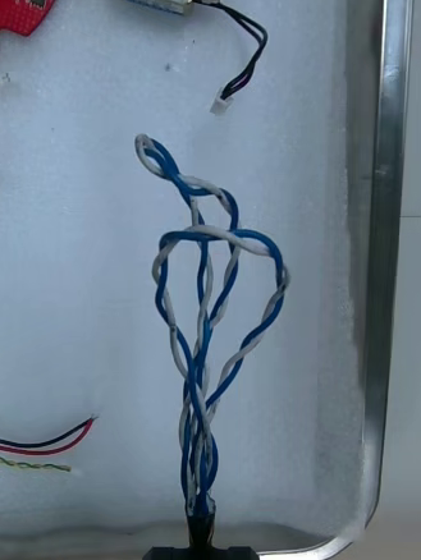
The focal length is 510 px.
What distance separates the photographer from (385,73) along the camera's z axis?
190 millimetres

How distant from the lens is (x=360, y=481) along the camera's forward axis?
22.2 centimetres

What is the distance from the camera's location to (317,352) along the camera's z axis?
0.778 ft

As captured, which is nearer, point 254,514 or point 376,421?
point 376,421

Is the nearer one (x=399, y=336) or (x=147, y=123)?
(x=147, y=123)

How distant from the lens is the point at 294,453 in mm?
246

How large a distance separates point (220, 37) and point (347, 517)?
0.216 metres

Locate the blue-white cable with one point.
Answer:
(213, 292)

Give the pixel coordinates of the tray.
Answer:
[376,226]

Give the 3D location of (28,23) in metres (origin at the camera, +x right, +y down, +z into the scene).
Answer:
(-0.069, -0.098, 0.198)

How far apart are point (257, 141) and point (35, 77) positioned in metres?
0.093

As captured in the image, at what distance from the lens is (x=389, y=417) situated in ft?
0.833

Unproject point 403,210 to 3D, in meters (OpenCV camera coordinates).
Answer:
(0.088, -0.031, 0.233)

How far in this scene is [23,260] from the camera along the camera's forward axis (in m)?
0.217

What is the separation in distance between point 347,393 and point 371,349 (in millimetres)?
29

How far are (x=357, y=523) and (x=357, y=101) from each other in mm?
184

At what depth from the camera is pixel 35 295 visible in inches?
8.67

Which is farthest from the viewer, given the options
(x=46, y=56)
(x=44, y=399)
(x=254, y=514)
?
(x=254, y=514)

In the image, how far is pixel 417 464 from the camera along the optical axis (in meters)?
0.261
